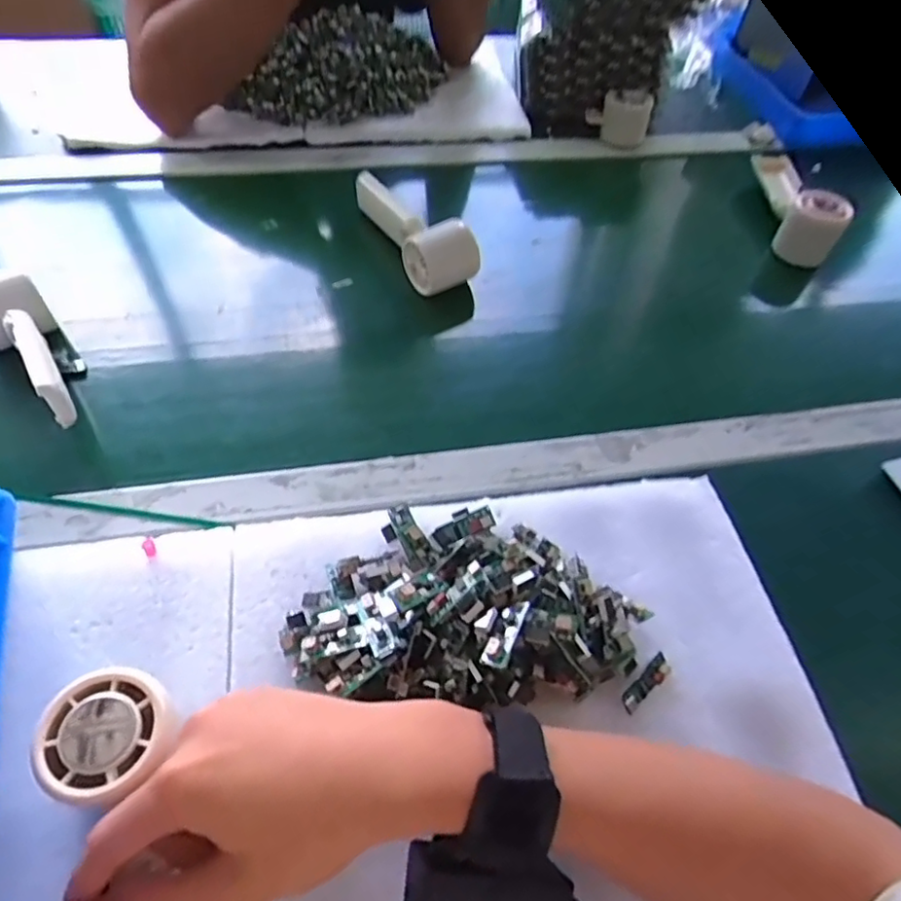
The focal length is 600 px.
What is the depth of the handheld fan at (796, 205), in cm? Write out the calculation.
Opposite edges: (750, 158), (848, 227)
True size ≈ 13.5 cm
Size in pixels = sqrt((848 - 750)^2 + (227 - 158)^2) = 120 px
Depth = focal length * true size / size in pixels = 600 * 13.5 / 120 = 67.5 cm
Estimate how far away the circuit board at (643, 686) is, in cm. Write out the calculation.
Opposite edges: (666, 660), (624, 707)
True size ≈ 3.6 cm
Size in pixels = sqrt((666 - 624)^2 + (707 - 660)^2) = 63 px
Depth = focal length * true size / size in pixels = 600 * 3.6 / 63 = 34.3 cm
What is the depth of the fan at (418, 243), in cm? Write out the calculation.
Opposite edges: (364, 170), (445, 291)
True size ≈ 14.0 cm
Size in pixels = sqrt((445 - 364)^2 + (291 - 170)^2) = 146 px
Depth = focal length * true size / size in pixels = 600 * 14.0 / 146 = 57.5 cm
